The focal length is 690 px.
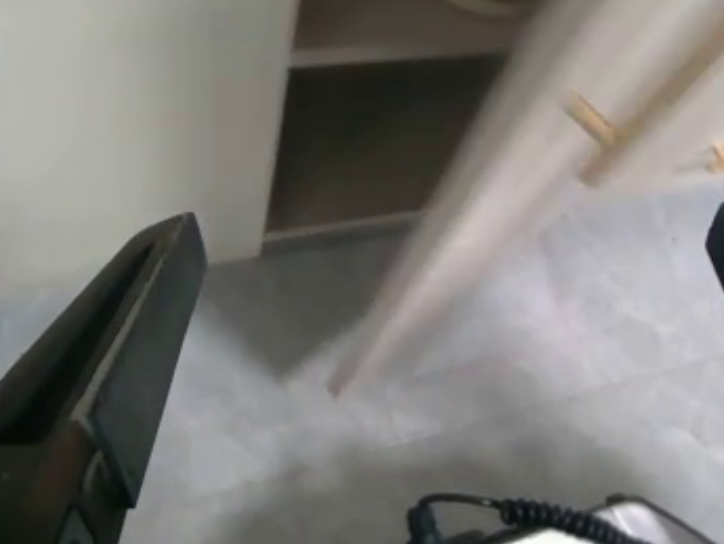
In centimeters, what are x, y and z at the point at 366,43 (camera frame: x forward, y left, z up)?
(48.1, -0.3, 16.2)

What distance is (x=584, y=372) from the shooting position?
850 millimetres

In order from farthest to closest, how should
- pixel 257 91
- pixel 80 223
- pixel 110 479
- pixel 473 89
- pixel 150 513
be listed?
pixel 473 89, pixel 150 513, pixel 80 223, pixel 257 91, pixel 110 479

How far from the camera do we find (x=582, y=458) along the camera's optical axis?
814 millimetres

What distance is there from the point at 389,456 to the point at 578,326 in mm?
302

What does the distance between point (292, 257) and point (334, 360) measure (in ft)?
0.426

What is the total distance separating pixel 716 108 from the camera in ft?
2.274

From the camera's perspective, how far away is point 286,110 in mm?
747

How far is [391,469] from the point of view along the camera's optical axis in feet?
2.501

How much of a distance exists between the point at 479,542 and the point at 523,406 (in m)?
0.295

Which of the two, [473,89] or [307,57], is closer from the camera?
[307,57]

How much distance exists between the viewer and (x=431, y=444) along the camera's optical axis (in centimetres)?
78.2

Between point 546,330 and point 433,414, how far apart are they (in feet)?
0.619

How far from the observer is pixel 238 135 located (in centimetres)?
48.6

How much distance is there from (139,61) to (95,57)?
24 mm

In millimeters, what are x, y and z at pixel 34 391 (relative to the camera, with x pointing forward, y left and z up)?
(87, 40, -15)

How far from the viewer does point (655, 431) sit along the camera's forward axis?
0.847 metres

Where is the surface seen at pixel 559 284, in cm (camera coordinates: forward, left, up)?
(88.2, -25.9, -1.6)

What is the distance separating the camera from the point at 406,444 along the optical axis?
0.775m

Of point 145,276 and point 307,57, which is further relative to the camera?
point 307,57

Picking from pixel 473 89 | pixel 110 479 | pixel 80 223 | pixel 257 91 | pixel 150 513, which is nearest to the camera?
pixel 110 479

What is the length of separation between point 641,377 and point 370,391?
361mm
